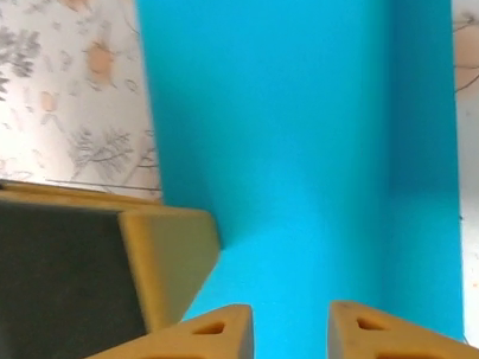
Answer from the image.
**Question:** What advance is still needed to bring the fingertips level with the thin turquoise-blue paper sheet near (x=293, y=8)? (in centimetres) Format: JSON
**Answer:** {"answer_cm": 6.2}

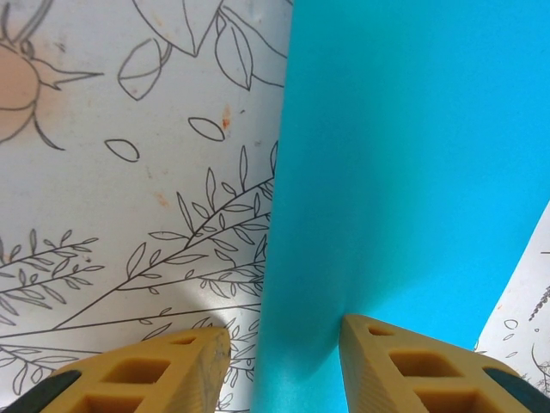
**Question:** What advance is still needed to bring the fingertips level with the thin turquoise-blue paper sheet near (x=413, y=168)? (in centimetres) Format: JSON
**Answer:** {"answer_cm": 0.8}

